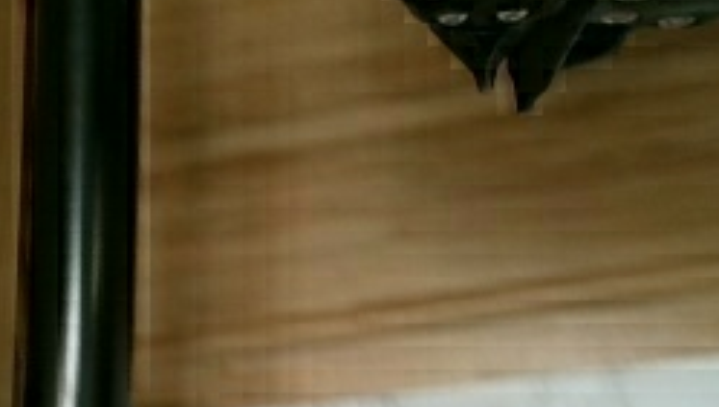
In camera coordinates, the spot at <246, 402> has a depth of 9.9 inches.
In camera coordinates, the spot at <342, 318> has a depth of 9.8 inches.
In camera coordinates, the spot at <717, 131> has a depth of 9.3 inches.
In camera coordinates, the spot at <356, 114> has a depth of 10.0 inches.
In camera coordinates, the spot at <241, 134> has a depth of 10.2 inches.
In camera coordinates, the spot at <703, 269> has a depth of 9.2 inches.
